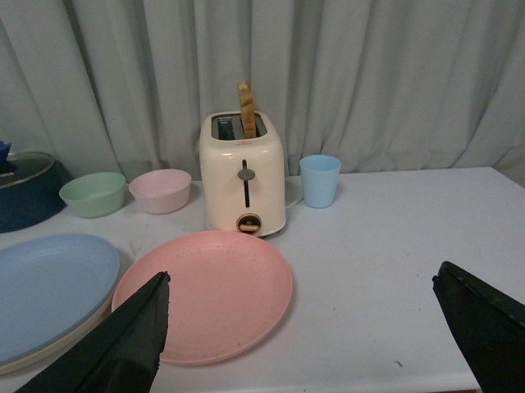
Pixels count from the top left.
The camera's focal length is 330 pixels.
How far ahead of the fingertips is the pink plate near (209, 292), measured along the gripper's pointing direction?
24.9 centimetres.
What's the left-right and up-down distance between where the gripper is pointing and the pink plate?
8.2 centimetres left / 26.5 centimetres down.
